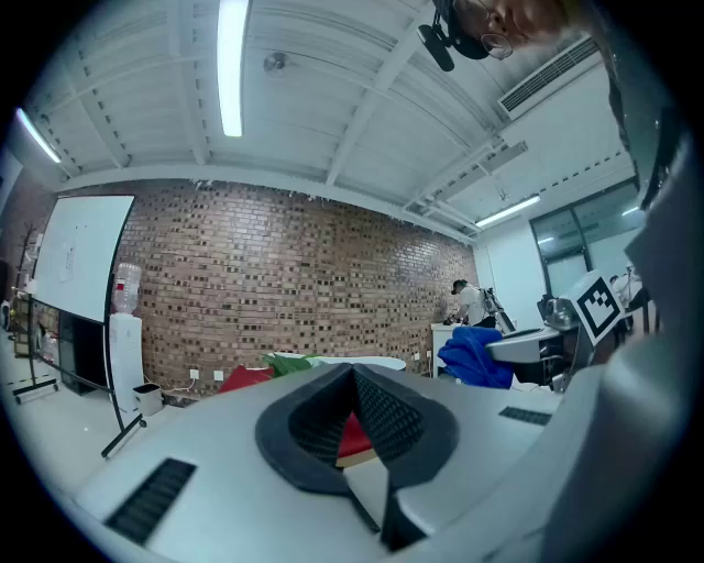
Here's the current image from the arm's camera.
Query: What's the as-the-crow-flies distance from the red table at (x=244, y=377) to point (x=197, y=286)?
(A) 180 cm
(B) 386 cm
Result: A
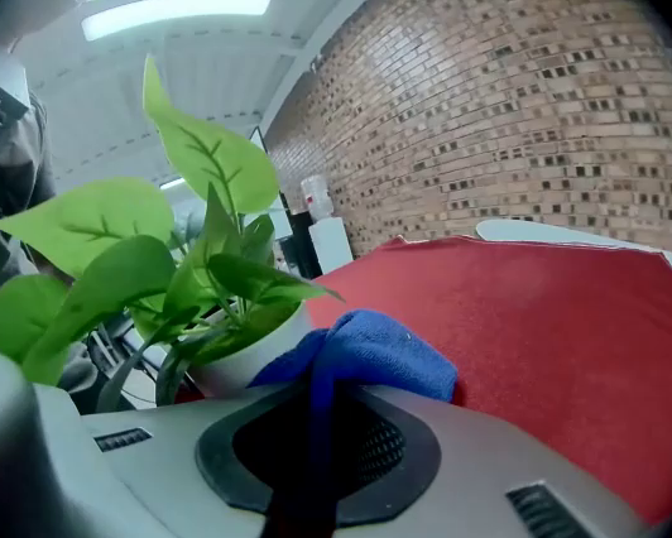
Query: What's the as-the-crow-flies distance from point (x=316, y=193) to point (x=320, y=133)?
(A) 89 cm
(B) 126 cm
Result: A
